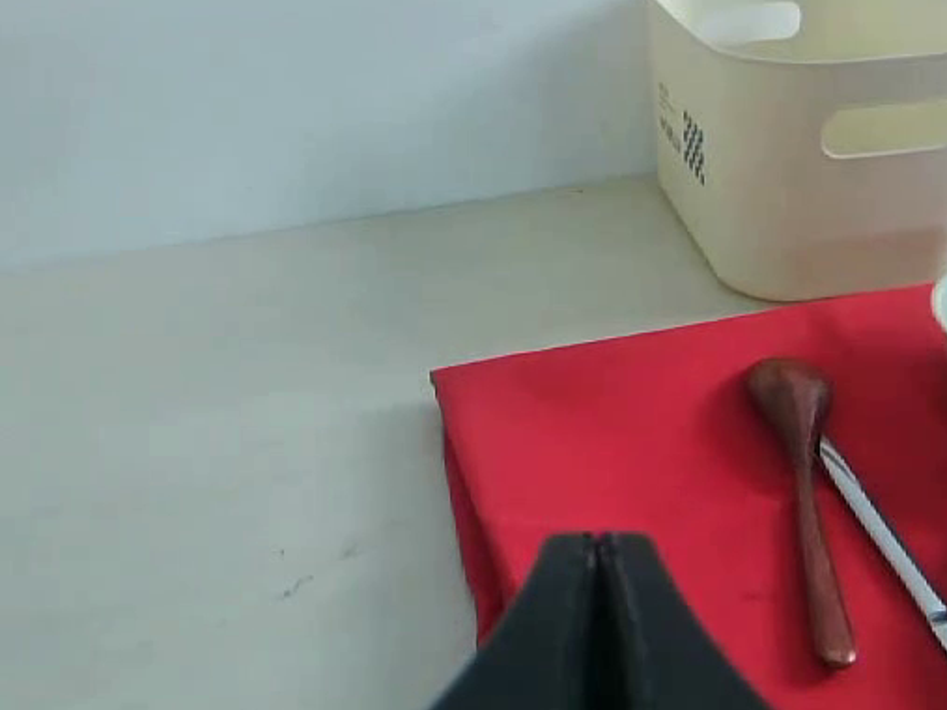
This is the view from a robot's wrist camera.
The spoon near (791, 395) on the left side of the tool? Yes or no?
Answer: no
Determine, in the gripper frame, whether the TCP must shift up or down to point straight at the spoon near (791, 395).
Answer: For pointing at the spoon near (791, 395), the required vertical shift in the gripper frame is down.
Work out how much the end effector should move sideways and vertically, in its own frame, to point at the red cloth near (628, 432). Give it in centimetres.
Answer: The gripper should go 1.4 centimetres right and 11.0 centimetres down.
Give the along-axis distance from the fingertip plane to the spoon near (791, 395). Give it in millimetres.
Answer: 288 millimetres.
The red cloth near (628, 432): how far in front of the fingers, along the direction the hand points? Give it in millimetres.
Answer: Around 281 millimetres to go.
